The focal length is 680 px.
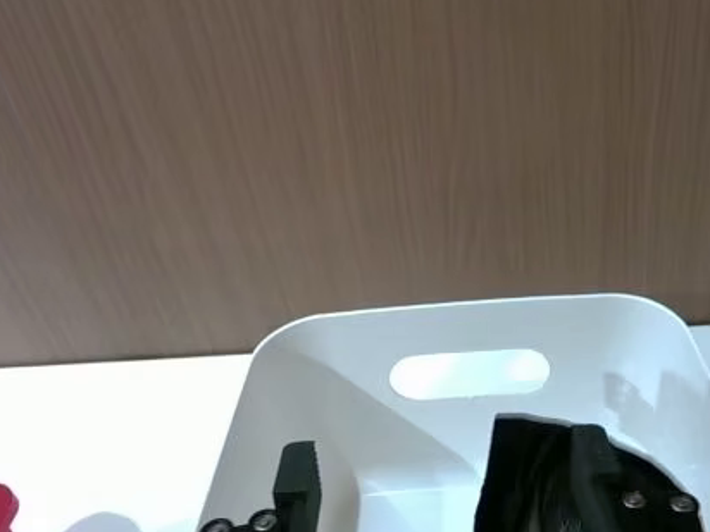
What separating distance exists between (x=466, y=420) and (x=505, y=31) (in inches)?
7.89

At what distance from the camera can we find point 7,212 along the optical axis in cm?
44.6

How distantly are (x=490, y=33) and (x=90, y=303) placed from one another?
1.060 ft

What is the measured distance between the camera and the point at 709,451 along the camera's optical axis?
0.249m

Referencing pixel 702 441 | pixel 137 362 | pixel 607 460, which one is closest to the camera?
pixel 607 460

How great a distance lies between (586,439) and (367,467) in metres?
0.241

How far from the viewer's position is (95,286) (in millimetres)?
475

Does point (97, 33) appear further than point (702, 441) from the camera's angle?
Yes

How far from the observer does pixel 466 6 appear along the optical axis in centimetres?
33.2

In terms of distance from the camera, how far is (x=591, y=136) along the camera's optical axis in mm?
366

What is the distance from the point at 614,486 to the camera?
0.140m

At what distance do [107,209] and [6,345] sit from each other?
0.159 meters

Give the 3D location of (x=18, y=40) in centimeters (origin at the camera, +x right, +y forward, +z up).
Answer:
(-17.8, 37.6, 12.1)

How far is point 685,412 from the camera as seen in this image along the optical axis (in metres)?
0.273

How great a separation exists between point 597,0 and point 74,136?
0.299 metres

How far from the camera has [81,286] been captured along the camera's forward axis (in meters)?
0.477

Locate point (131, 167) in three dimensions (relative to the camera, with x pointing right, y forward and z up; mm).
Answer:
(-131, 415, 58)

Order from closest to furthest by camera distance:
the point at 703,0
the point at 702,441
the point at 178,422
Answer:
1. the point at 702,441
2. the point at 703,0
3. the point at 178,422

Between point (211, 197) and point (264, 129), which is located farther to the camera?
point (211, 197)

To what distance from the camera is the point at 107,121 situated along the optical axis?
1.307 ft

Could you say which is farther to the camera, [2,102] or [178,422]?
[178,422]

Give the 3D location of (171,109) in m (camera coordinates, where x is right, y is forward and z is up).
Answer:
(-0.101, 0.389, 0.088)

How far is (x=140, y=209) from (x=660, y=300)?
0.337m
